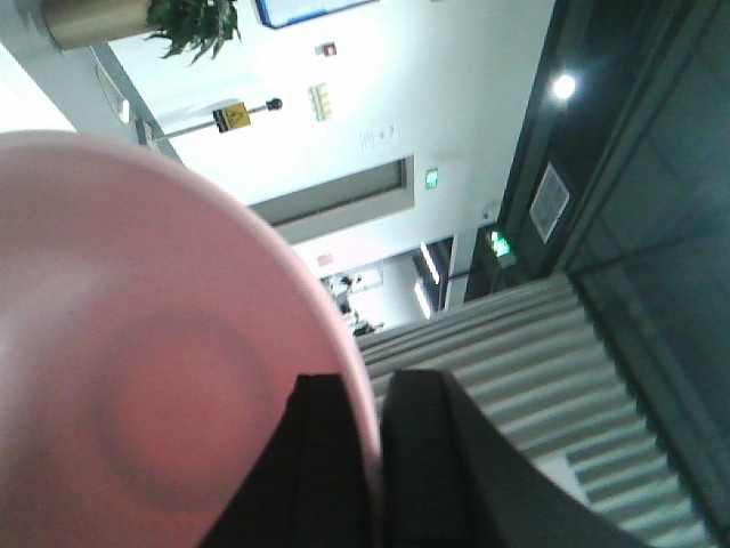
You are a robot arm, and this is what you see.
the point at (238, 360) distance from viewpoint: 0.152 m.
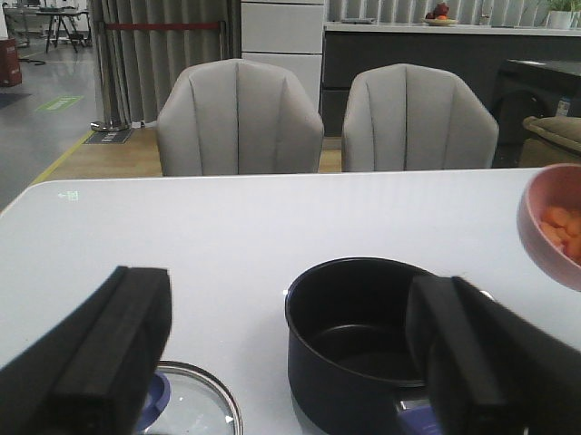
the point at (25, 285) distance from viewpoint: 0.560 m.
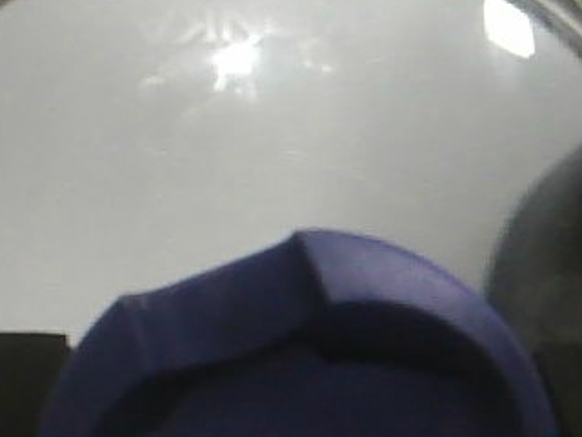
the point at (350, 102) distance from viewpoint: 0.299 m.
